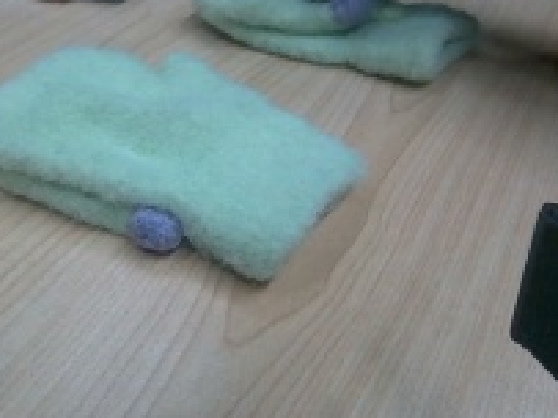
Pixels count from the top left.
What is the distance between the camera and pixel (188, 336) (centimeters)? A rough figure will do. 15 centimeters.
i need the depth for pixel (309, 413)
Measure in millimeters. 140 millimeters.
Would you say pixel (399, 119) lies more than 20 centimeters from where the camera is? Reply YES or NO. YES.
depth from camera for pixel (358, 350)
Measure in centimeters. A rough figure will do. 16 centimeters.
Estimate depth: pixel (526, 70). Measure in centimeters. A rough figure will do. 28 centimeters.
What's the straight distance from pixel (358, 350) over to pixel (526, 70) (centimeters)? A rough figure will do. 18 centimeters.
